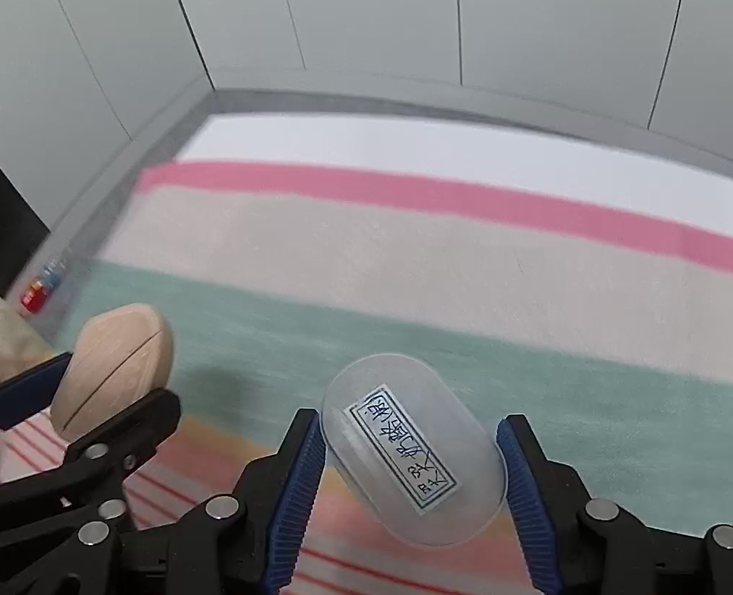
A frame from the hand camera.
the point at (613,354) distance from the point at (227,5) (centimetres): 136
depth to the point at (227,5) (centimetres): 107
the point at (135,174) camera depth (centimetres): 121
the point at (613,354) distance from viewpoint (centimetres): 21
depth of the point at (475,233) (centimetres): 27
